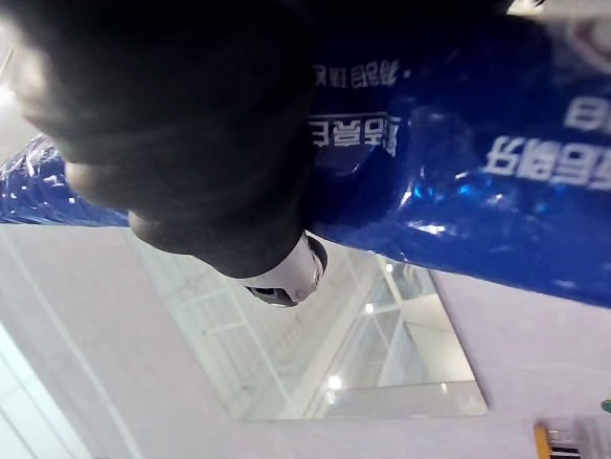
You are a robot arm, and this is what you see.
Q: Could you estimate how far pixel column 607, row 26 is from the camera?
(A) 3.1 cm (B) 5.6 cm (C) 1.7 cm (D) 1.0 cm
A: B
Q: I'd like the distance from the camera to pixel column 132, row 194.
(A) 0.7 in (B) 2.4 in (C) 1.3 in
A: B
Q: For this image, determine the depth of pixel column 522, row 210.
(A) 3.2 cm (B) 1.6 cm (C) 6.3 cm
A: C
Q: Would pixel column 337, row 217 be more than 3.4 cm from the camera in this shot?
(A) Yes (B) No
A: A
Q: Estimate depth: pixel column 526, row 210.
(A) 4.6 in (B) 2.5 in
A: B
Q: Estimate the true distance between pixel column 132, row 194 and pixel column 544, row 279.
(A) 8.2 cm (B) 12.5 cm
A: A
